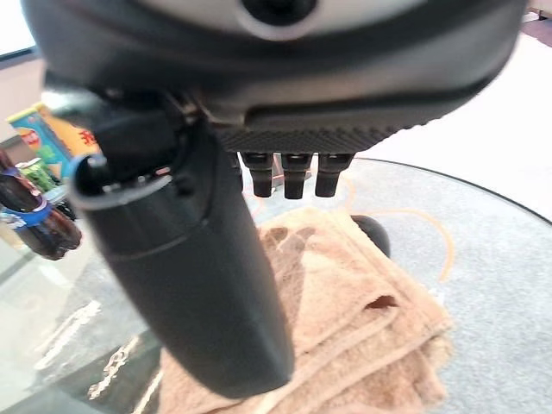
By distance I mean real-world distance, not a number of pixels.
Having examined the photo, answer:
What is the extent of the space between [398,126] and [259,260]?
55mm

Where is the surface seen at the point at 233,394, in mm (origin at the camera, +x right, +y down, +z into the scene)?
(-15, 67, 97)

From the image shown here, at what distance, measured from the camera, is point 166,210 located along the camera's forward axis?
2.42 inches

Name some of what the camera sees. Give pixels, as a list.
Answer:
- cloth [344, 302]

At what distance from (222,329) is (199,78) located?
0.229 ft

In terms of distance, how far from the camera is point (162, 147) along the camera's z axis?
0.199ft

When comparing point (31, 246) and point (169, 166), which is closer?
point (169, 166)

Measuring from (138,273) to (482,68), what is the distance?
3.51 inches

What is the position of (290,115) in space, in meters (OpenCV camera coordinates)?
(0.004, -0.023, 0.059)

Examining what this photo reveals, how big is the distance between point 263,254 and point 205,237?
0.03 metres

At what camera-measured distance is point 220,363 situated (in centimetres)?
8.8

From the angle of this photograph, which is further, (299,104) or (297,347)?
(297,347)

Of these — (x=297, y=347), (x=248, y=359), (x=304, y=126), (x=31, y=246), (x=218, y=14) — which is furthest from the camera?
(x=31, y=246)

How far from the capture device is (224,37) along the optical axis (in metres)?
0.05

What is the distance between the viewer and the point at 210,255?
0.07 m

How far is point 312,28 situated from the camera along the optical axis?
0.149ft

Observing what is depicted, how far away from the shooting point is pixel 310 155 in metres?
0.11

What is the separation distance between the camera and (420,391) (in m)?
0.16
